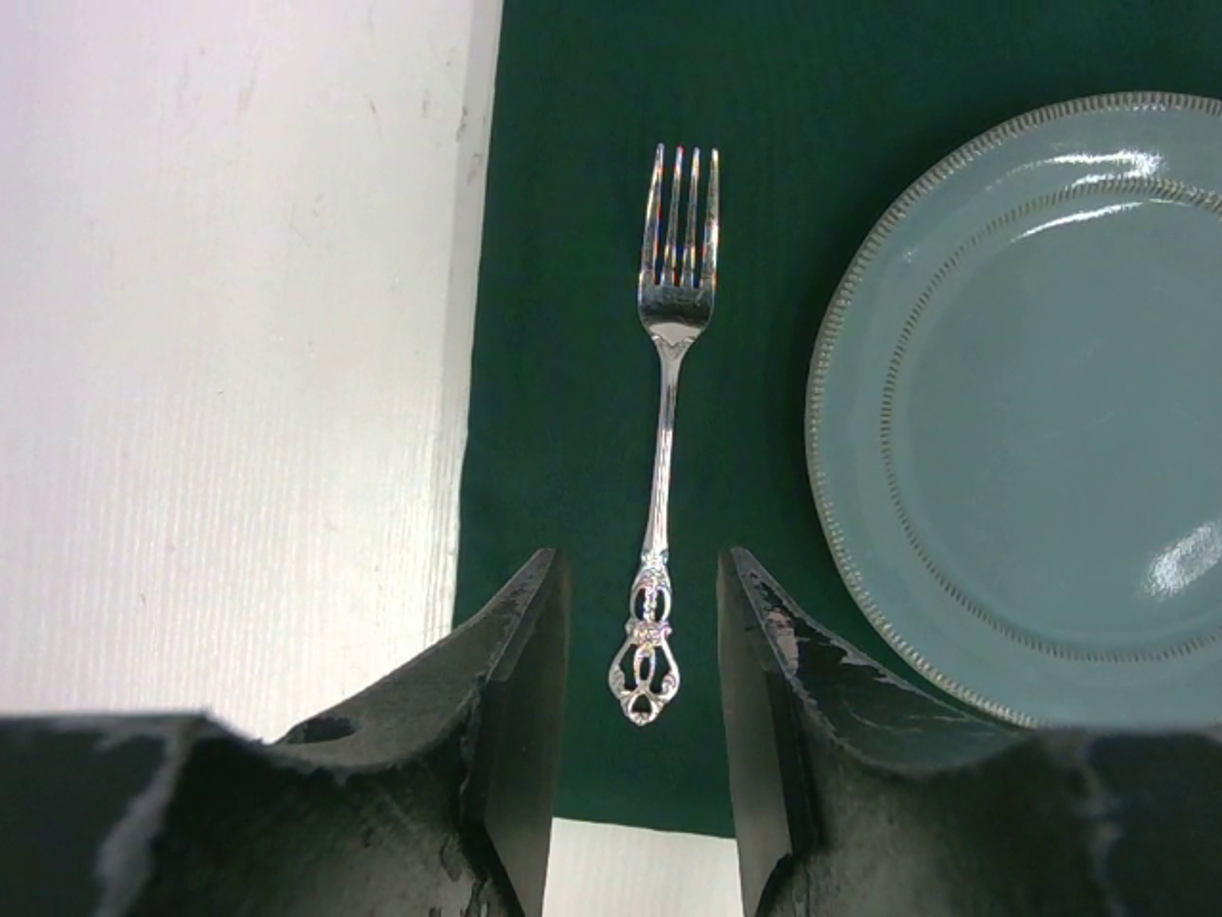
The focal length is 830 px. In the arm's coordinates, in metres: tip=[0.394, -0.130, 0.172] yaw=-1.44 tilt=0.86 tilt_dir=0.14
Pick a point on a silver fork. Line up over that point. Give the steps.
Silver fork: pixel (665, 383)
Where the gripper would land: (648, 502)
Error right in the image ~ 0.007 m
Error up in the image ~ 0.043 m
Image right, in the arm's axes = (cos(yaw), sin(yaw)) = (cos(-1.44), sin(-1.44)) = (0.130, -0.991)
Image up, in the arm's axes = (-sin(yaw), cos(yaw)) = (0.991, 0.130)
Move = error right * image right + error up * image up = 0.007 * (0.130, -0.991) + 0.043 * (0.991, 0.130) = (0.044, -0.001) m
New position = tip + move = (0.394, -0.130) + (0.044, -0.001) = (0.438, -0.131) m
Distance to move = sqrt(0.044**2 + (-0.001)**2) = 0.044 m
Already lined up (within 0.02 m)? 0.044 >= 0.02, so no
